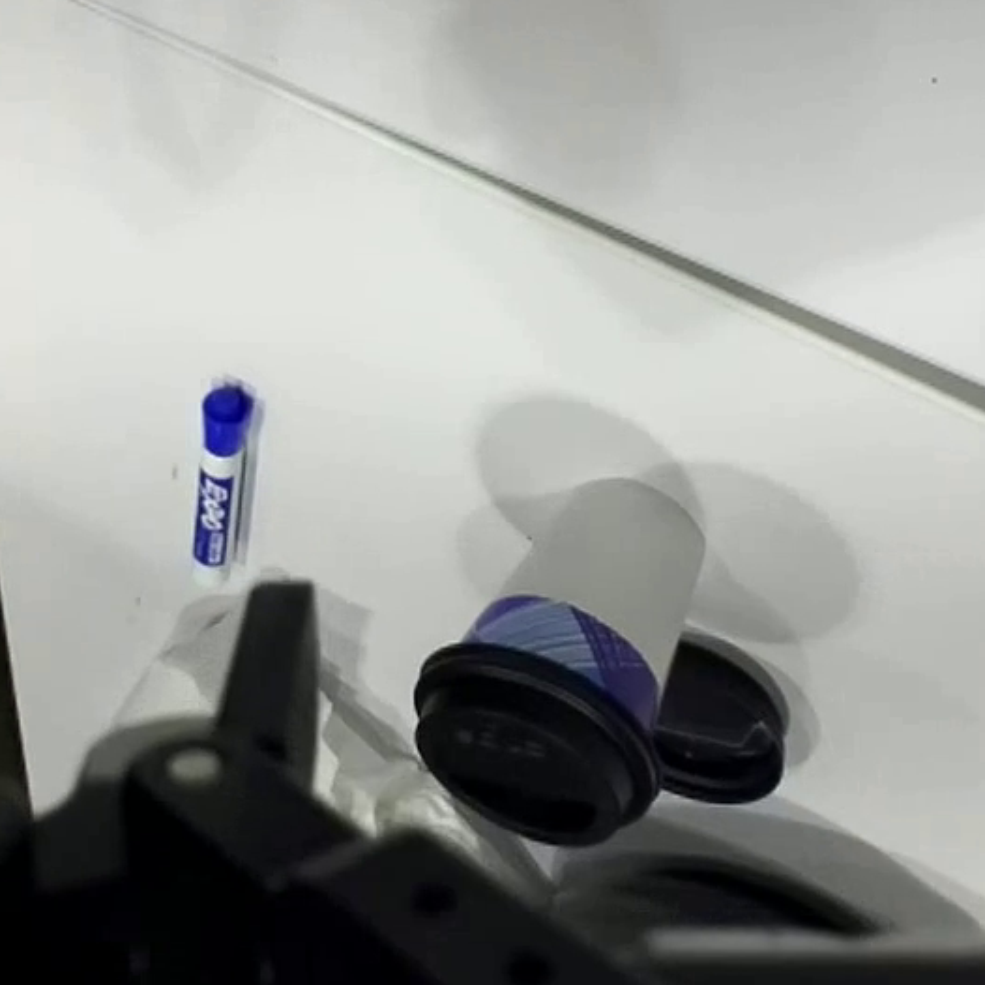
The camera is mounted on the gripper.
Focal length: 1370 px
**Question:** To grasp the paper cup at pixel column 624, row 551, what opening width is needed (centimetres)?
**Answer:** 6.2 centimetres.

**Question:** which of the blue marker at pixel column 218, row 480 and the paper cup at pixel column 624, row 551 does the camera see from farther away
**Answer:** The blue marker.

